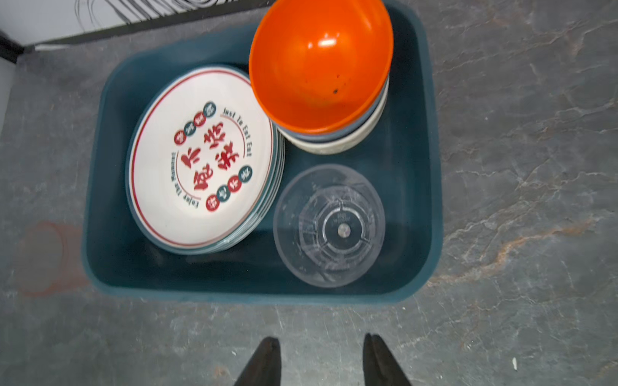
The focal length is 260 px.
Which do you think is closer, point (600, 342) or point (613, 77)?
point (600, 342)

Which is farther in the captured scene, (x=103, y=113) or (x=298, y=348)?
(x=103, y=113)

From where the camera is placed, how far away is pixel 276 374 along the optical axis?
0.280ft

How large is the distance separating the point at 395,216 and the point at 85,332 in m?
0.427

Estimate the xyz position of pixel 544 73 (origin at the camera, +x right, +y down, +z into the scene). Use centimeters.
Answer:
(23.2, -11.0, 24.5)

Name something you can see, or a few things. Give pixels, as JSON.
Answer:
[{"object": "clear tumbler", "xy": [329, 225]}, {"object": "plastic bin", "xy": [240, 291]}]

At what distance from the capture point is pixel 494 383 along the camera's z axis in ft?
0.692

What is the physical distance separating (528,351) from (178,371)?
362 mm

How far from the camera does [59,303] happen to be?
37.3 centimetres

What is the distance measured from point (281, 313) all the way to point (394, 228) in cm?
14.9

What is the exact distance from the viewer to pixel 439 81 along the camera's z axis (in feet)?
0.897

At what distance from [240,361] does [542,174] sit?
1.161ft

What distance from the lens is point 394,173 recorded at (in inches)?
10.43

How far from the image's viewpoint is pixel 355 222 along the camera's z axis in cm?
26.7

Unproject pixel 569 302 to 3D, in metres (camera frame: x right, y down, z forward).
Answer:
(0.224, 0.088, 0.206)

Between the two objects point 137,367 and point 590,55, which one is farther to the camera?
point 137,367

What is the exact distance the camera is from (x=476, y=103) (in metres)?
0.258

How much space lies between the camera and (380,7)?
0.609 ft
